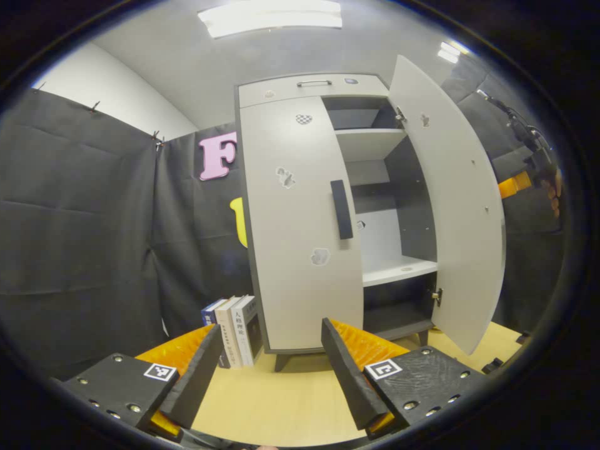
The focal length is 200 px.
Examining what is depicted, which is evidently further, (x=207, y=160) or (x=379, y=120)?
(x=207, y=160)

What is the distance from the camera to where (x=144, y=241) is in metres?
0.909

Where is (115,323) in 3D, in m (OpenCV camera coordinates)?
(-0.862, 0.554, 0.535)

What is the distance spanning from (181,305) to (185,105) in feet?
9.600

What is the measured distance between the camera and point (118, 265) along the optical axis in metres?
0.673

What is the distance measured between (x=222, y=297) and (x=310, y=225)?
854 millimetres

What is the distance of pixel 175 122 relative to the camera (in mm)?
2009

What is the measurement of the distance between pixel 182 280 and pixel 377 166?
1249 mm

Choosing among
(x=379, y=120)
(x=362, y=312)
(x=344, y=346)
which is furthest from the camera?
(x=379, y=120)

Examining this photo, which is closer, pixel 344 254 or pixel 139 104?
pixel 344 254

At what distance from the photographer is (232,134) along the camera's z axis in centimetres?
114.4

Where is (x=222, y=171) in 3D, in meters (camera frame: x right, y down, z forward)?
(-0.465, -0.375, 1.113)

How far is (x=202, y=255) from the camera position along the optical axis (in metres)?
1.024

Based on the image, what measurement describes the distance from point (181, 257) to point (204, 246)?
0.170 m

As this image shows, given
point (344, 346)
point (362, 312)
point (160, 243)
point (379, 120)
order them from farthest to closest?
1. point (160, 243)
2. point (379, 120)
3. point (362, 312)
4. point (344, 346)

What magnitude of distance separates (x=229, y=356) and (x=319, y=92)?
3.422 feet

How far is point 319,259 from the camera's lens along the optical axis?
1.539ft

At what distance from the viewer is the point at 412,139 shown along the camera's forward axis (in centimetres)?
47.1

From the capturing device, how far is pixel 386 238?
0.806m

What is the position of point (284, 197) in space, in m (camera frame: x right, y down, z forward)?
(-0.036, -0.077, 0.484)

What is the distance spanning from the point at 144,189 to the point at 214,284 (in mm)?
808

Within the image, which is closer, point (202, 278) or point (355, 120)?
point (355, 120)

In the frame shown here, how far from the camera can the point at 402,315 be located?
55.1 cm
